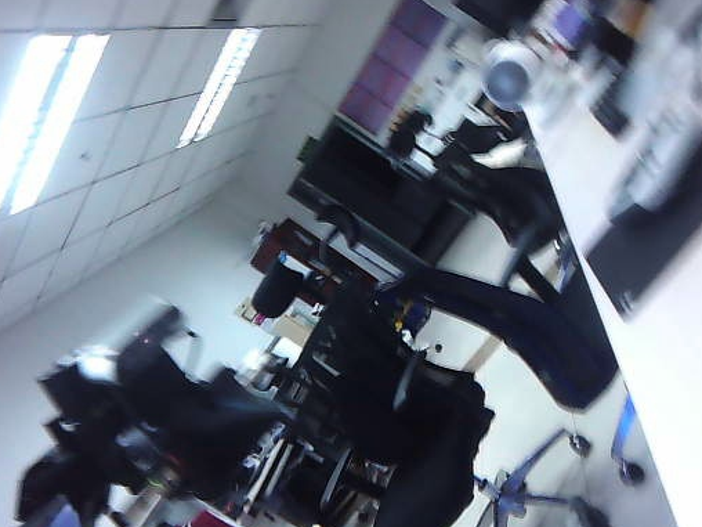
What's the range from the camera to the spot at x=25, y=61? 9.7 feet.
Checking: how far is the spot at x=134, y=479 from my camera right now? 1.7 feet.
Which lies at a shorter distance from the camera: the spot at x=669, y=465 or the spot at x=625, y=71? The spot at x=669, y=465.
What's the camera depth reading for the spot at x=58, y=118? 11.4 feet.
